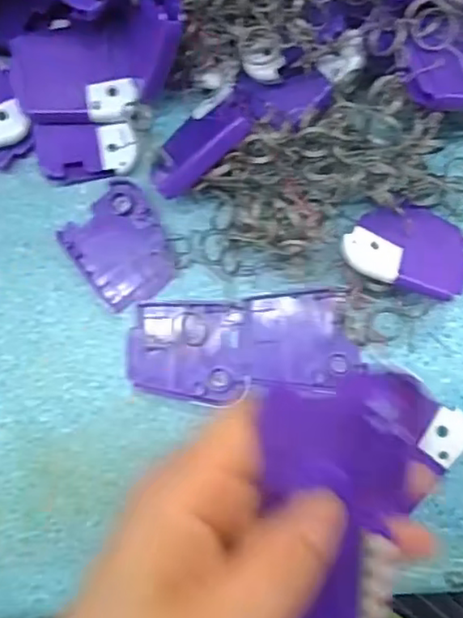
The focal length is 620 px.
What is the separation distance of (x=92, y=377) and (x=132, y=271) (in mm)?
60

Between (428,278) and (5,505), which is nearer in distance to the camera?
(428,278)

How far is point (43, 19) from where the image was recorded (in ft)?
1.099

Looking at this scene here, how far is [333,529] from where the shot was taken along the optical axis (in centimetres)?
20.2

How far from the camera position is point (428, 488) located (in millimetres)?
314

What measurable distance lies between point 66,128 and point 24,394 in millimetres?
142

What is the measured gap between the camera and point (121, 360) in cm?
33.2

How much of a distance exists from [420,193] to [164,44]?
14.5 centimetres

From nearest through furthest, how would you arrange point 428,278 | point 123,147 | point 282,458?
1. point 282,458
2. point 428,278
3. point 123,147

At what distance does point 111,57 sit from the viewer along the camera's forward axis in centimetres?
32.0

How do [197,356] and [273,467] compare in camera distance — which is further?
[197,356]

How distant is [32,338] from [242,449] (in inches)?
7.02

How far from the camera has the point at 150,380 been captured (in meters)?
0.329

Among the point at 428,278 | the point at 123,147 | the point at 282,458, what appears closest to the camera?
the point at 282,458

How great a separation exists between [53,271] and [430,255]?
0.197m

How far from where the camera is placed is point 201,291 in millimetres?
332

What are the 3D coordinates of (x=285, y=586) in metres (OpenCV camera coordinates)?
(0.016, 0.080, 0.190)

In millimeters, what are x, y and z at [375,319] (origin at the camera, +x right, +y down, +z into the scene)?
(74, 5, 325)

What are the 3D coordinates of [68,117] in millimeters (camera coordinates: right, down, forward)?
(-86, -101, 320)

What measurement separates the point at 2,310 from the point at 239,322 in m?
0.129

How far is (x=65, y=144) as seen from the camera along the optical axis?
323 mm

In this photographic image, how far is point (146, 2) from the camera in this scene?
0.930 feet

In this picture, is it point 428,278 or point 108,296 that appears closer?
point 428,278
